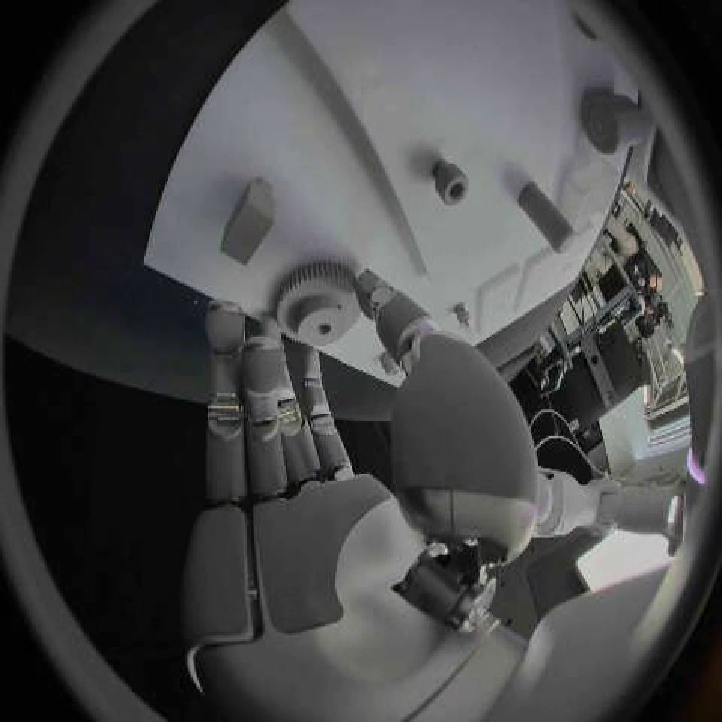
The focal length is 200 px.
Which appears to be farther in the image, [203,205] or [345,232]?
[345,232]

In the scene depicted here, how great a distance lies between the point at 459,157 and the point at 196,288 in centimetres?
14.7

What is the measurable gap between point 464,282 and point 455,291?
0.45 inches

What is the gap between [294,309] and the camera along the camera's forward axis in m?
0.12

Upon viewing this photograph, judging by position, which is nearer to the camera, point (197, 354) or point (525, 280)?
point (197, 354)

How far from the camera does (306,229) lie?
93mm

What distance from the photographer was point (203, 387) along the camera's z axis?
0.18 m

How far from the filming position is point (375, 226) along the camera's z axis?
0.337 ft

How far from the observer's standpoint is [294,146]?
2.40 inches

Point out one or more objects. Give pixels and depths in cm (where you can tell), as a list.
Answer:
- wedge block (248, 218): 5.7 cm
- small toothed gear (316, 301): 11.4 cm
- short cylinder (545, 215)

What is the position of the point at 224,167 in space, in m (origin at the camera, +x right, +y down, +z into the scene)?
(-0.052, -0.061, 0.057)

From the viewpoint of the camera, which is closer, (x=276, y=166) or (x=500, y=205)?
(x=276, y=166)

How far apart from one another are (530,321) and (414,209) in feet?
1.35

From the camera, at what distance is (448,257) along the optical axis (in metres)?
0.12

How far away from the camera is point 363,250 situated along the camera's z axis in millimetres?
114

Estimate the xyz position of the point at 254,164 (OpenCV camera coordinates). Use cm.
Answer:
(-4.0, -6.3, 6.1)

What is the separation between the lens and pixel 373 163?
75mm

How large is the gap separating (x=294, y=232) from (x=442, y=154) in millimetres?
76
